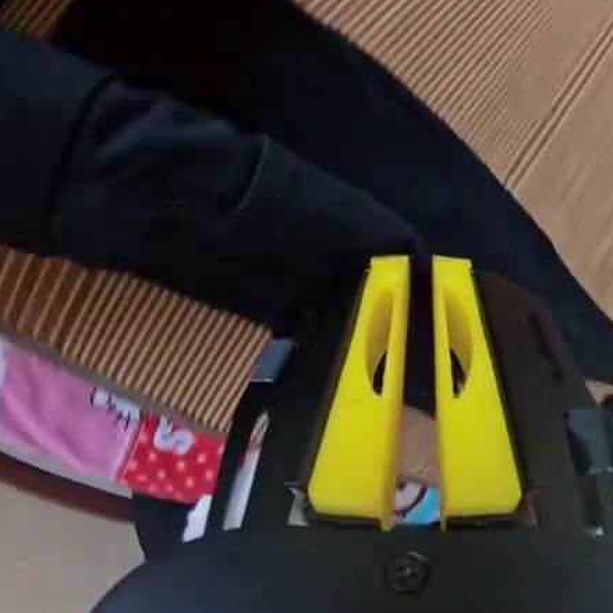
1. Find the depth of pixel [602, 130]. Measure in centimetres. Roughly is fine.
Roughly 41cm
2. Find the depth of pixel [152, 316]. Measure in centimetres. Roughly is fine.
Roughly 31cm
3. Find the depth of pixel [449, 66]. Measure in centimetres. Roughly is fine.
Roughly 30cm
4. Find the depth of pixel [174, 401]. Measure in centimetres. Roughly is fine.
Roughly 34cm
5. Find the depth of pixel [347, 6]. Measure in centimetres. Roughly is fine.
Roughly 26cm
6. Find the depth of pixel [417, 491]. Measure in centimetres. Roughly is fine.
Roughly 52cm
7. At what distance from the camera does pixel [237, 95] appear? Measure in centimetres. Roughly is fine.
Roughly 25cm
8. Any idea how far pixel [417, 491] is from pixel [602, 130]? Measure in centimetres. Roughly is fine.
Roughly 59cm
